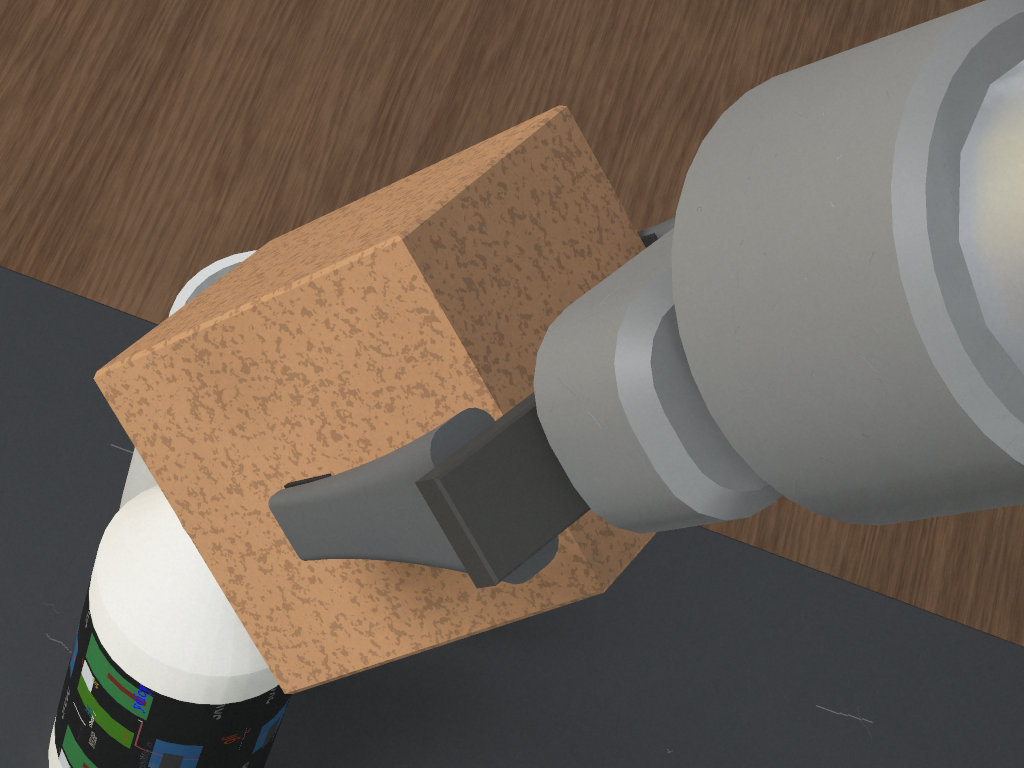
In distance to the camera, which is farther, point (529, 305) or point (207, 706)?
point (207, 706)

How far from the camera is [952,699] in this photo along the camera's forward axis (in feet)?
2.975

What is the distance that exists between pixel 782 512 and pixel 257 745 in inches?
48.35

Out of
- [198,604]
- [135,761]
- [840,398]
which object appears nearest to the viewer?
[840,398]

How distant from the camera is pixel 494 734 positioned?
2.809 ft

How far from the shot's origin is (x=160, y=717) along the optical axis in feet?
2.435

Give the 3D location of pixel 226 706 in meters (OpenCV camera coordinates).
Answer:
(-0.075, 0.085, 0.738)

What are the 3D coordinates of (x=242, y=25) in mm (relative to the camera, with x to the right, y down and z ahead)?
(-202, -269, 2111)

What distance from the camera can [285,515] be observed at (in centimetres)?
45.9

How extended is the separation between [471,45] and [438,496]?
70.16 inches

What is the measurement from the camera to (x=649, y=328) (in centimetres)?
38.9

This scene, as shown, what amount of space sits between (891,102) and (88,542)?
0.539m

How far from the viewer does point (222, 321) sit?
475 millimetres

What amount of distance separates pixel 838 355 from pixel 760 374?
0.63 inches

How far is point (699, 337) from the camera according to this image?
1.259 feet

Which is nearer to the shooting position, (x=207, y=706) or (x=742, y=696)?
(x=207, y=706)

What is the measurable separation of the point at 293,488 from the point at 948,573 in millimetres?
1561

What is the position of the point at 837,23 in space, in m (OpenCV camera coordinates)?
(0.264, -0.292, 2.277)

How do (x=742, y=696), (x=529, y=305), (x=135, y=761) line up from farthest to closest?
(x=742, y=696)
(x=135, y=761)
(x=529, y=305)

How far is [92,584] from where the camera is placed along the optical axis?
739 millimetres

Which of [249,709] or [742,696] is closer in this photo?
[249,709]

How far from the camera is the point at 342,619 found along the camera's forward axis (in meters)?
0.493

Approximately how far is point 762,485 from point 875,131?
61mm
